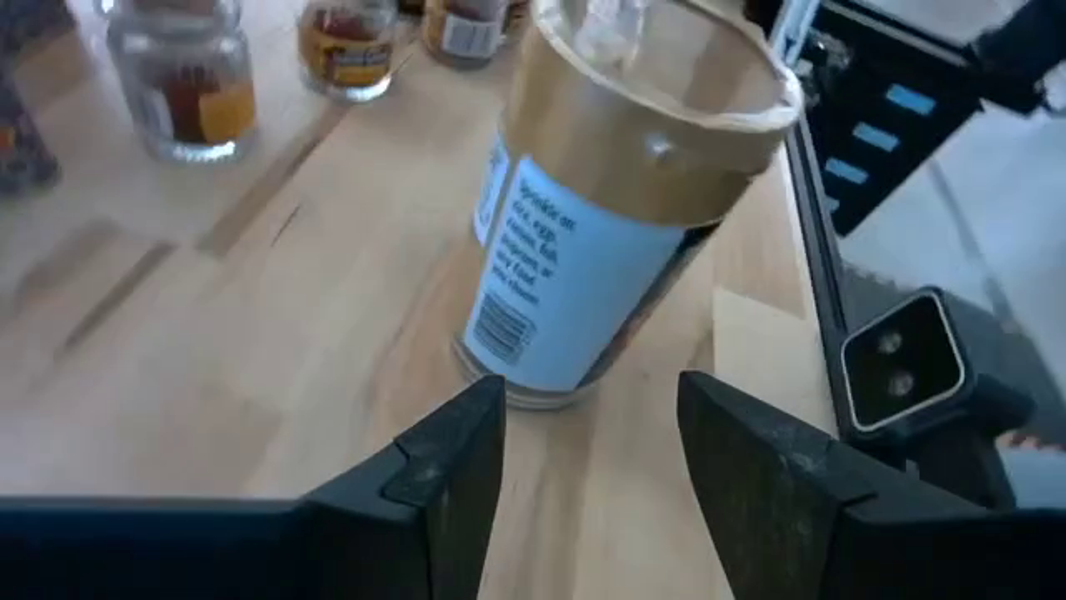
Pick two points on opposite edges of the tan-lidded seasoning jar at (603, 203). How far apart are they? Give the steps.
Physical span ≈ 5.1 cm
Endpoints: (489, 172), (710, 233)
Span in the image = √((710 - 489)² + (233 - 172)²) = 229 px
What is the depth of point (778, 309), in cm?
24.3
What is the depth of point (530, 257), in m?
0.123
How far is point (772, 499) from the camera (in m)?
0.070
